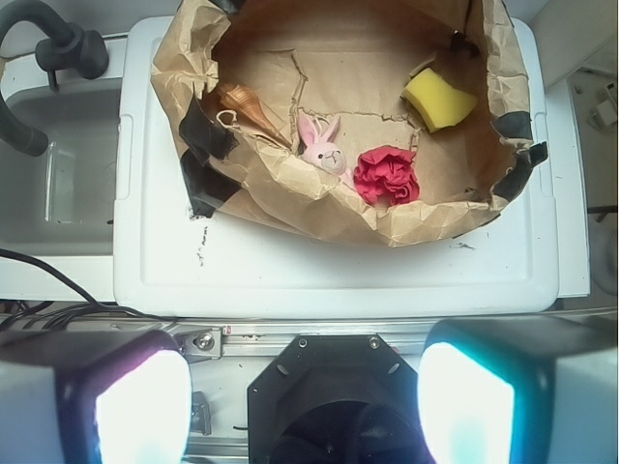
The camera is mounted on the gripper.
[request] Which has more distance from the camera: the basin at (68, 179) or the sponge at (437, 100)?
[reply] basin
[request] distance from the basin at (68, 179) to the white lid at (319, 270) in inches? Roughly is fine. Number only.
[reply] 11
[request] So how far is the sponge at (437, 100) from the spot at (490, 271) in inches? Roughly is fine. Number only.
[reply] 7
